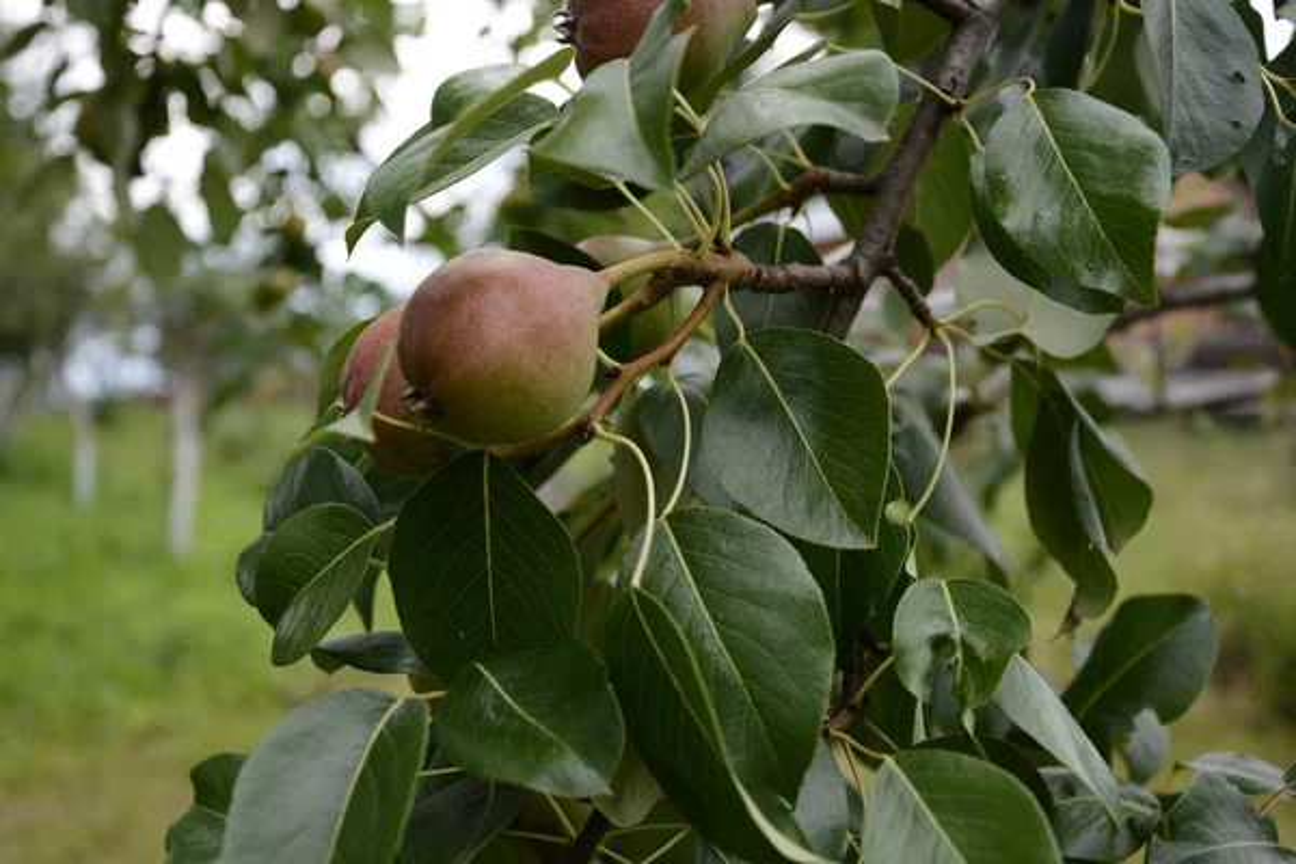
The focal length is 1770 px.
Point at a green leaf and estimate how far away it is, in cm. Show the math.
Location: (1076, 489)
Edges: (1042, 370), (1109, 605)
Span in the image = √((1109 - 1042)² + (605 - 370)²) = 244 px
Actual span ≈ 8.0 cm
Depth = focal length × actual span / span in the image = 1770 × 8.0 / 244 = 58.0 cm
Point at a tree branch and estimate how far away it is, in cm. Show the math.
Location: (1193, 297)
Edges: (1113, 322), (1253, 279)
Span in the image = √((1253 - 1113)² + (322 - 279)²) = 146 px
Actual span ≈ 7.6 cm
Depth = focal length × actual span / span in the image = 1770 × 7.6 / 146 = 92.1 cm
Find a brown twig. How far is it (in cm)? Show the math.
Location: (625, 379)
Edges: (504, 456), (726, 288)
Span in the image = √((726 - 504)² + (456 - 288)²) = 278 px
Actual span ≈ 7.3 cm
Depth = focal length × actual span / span in the image = 1770 × 7.3 / 278 = 46.5 cm
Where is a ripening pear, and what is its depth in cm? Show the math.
Location: (502, 344)
Edges: (413, 394), (605, 284)
Span in the image = √((605 - 413)² + (394 - 284)²) = 221 px
Actual span ≈ 5.3 cm
Depth = focal length × actual span / span in the image = 1770 × 5.3 / 221 = 42.4 cm
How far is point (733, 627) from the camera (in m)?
0.42
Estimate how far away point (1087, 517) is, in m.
0.57
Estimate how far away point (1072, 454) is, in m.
0.58
